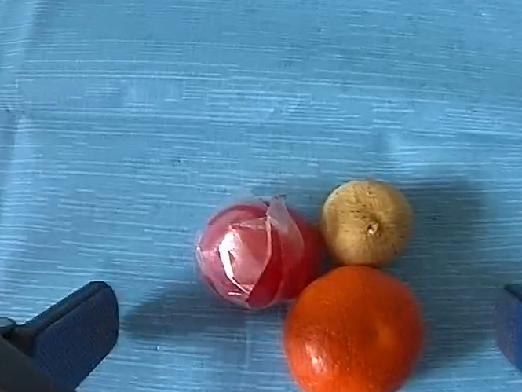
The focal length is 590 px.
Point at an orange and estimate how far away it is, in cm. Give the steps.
Pixel: (355, 327)
Edges: (288, 311), (416, 361)
Size in pixels = sqrt((416 - 288)^2 + (361 - 311)^2) = 137 px
Physical size: about 3.4 cm
Depth = focal length * physical size / size in pixels = 590 * 3.4 / 137 = 14.6 cm
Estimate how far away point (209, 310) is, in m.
0.156
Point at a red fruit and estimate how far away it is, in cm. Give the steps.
Pixel: (258, 252)
Edges: (200, 271), (318, 233)
Size in pixels = sqrt((318 - 200)^2 + (271 - 233)^2) = 124 px
Physical size: about 3.2 cm
Depth = focal length * physical size / size in pixels = 590 * 3.2 / 124 = 15.2 cm
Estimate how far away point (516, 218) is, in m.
0.176
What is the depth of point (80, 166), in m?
0.170
